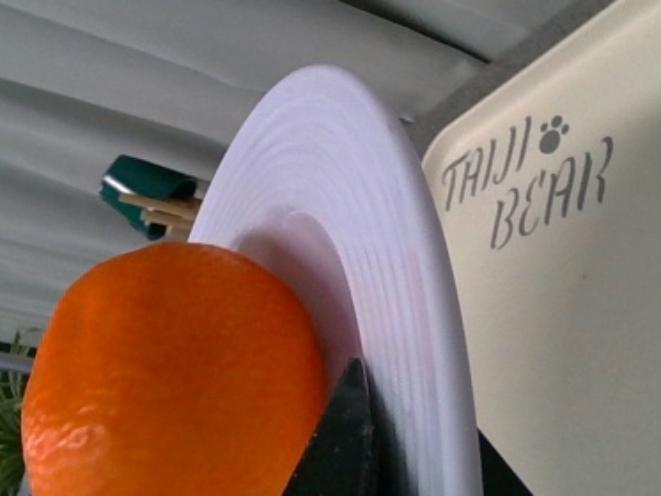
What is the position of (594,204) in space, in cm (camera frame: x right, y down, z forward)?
(11.0, -1.8, 29.6)

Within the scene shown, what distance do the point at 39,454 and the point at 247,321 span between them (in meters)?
0.042

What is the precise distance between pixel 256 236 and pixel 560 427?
0.180 metres

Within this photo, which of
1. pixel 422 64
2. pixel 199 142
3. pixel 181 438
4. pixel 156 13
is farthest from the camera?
pixel 199 142

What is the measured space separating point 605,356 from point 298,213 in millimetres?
180

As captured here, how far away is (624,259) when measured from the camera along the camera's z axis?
0.275 m

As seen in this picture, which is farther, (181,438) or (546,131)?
(546,131)

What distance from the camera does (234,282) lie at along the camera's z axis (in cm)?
13.8

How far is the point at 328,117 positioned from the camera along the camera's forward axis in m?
0.114

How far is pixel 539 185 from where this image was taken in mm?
332

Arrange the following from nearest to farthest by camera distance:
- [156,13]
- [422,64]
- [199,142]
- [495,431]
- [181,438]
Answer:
[181,438]
[495,431]
[156,13]
[422,64]
[199,142]

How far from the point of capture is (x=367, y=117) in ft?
0.319

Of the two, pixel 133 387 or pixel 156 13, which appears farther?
pixel 156 13

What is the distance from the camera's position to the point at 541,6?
0.346 meters

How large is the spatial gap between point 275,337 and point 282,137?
4.0 centimetres

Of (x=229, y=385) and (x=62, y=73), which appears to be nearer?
(x=229, y=385)

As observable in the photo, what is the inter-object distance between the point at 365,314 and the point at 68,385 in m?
0.059

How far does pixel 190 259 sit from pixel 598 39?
9.56 inches

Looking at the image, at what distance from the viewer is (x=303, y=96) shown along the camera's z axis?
127mm

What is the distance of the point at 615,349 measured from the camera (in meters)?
0.270

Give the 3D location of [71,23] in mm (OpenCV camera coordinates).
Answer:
(-140, -121, 372)

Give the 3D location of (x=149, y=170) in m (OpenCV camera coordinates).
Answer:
(-0.153, -0.065, 0.591)

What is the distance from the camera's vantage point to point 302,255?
0.475 ft
